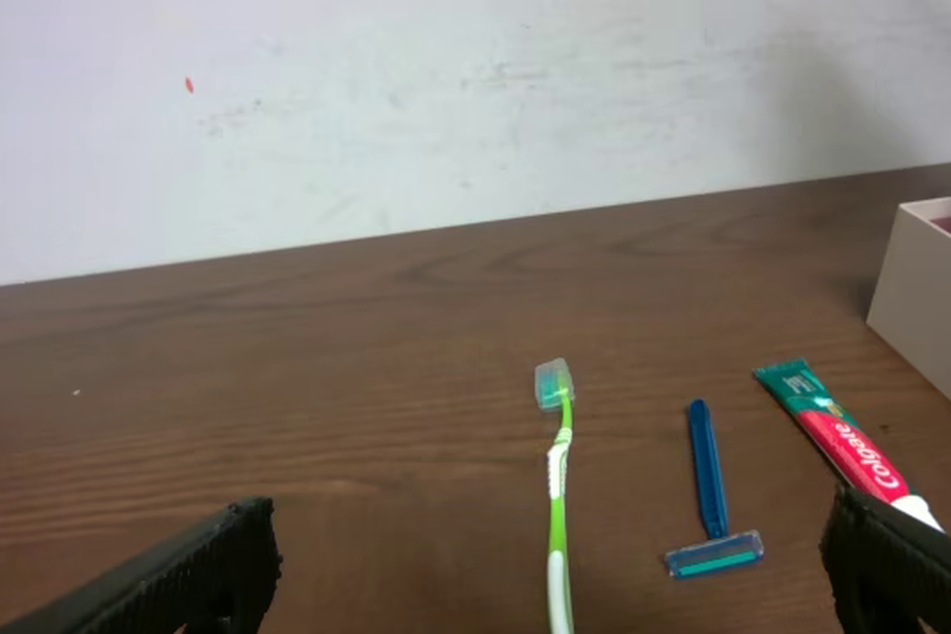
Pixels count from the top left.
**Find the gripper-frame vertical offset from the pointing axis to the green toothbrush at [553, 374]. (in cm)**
Move the gripper 12.4 cm down.

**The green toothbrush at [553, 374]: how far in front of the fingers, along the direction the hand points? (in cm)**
Still 24.9 cm.

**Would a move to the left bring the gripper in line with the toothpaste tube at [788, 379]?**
no

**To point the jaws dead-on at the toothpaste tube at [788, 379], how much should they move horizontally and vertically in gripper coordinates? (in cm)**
Move 15.3 cm right and 11.5 cm down.

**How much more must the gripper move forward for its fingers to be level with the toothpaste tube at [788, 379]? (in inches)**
Looks like 9.0 in.

